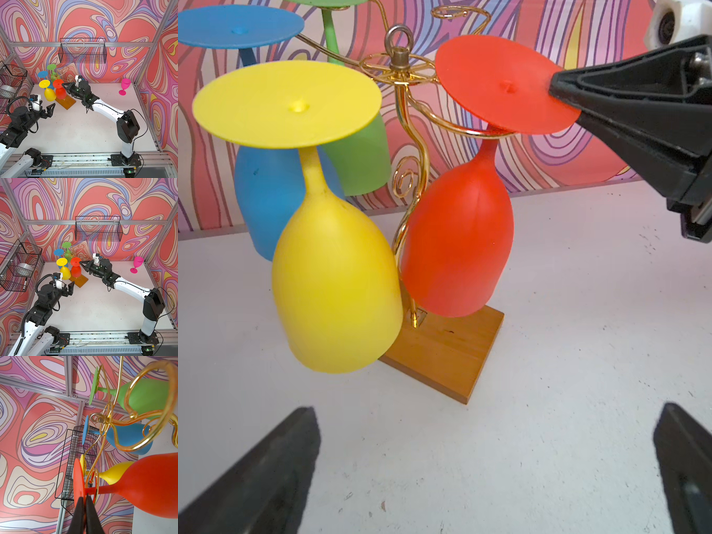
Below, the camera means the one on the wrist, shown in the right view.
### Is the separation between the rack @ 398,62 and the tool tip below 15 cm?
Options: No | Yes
No

